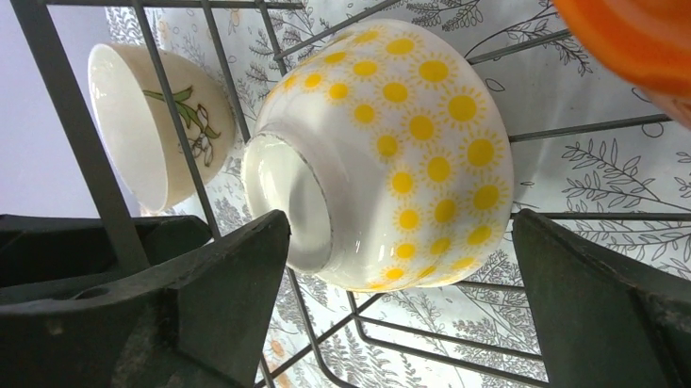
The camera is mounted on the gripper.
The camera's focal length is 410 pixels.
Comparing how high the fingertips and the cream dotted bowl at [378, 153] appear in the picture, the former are lower.
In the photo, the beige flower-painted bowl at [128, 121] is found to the left of the gripper.
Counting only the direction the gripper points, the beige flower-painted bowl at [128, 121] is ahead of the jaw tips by 13.4 cm.
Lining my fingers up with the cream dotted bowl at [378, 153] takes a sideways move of 0.7 cm to the left.
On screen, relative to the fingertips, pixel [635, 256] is lower.
